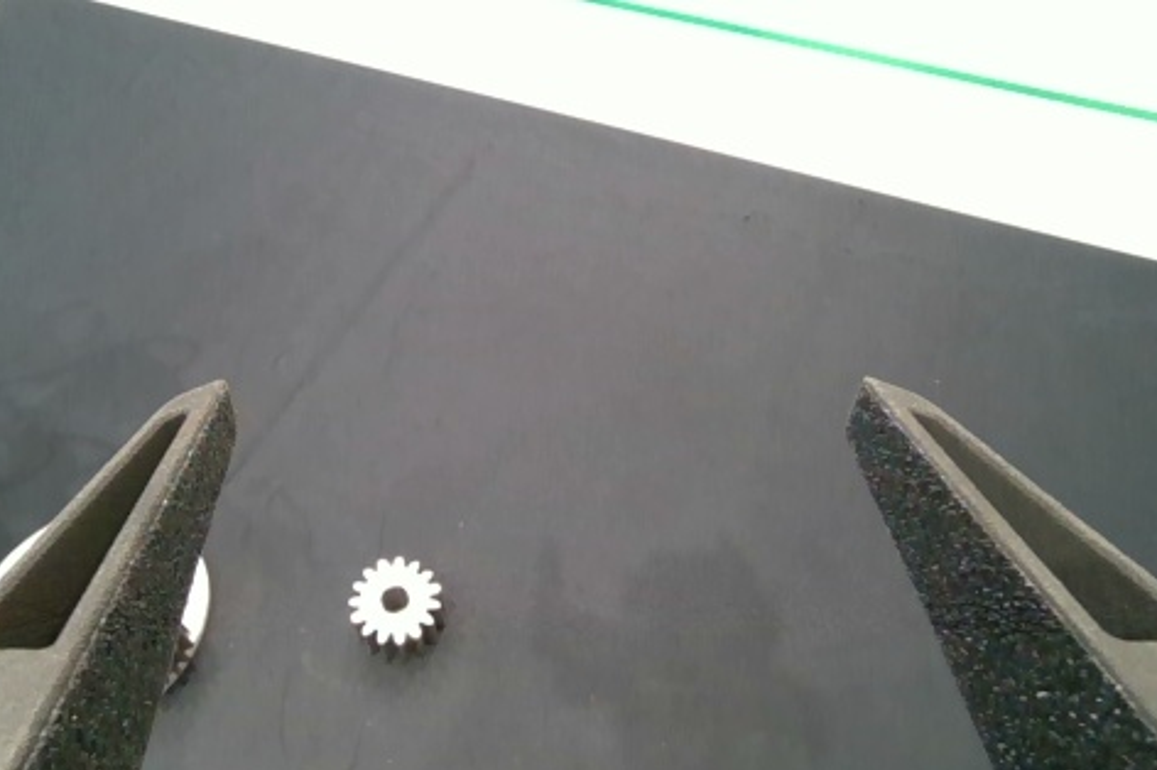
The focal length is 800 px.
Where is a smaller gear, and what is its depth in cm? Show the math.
Location: (395, 602)
Edge pixels: (390, 563), (402, 653)
Apparent size = √((402 - 390)² + (653 - 563)²) = 91 px
Physical size ≈ 5.1 cm
Distance from the camera = focal length · physical size / apparent size = 800 · 5.1 / 91 = 44.8 cm
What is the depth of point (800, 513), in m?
0.49
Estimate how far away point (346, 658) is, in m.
0.45
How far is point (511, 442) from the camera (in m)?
0.53
